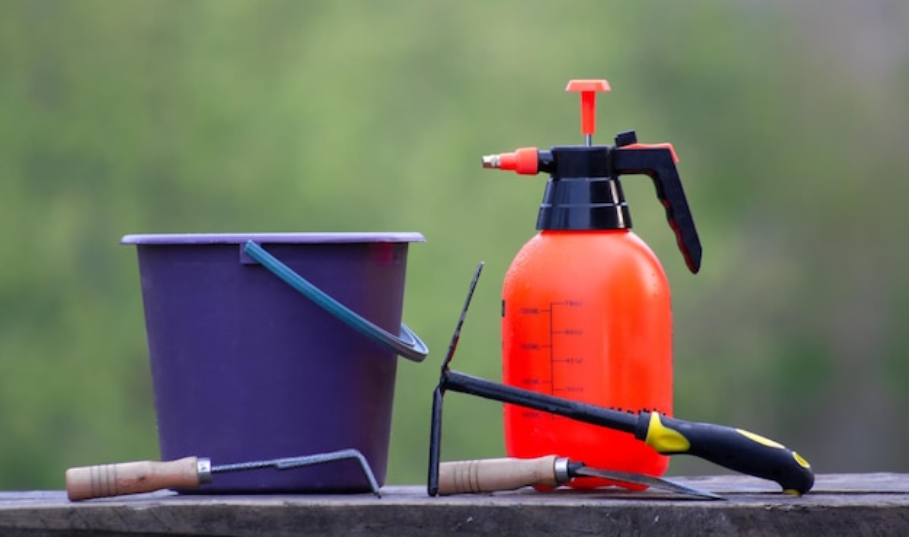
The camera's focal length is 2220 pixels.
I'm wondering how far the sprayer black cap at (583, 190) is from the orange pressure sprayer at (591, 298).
0.08m
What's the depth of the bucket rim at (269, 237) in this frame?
1.59m
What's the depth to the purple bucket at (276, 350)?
1.61m
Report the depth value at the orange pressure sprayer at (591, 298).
1.61m
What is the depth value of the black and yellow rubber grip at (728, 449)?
1.55m
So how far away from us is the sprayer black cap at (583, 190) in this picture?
1.63m
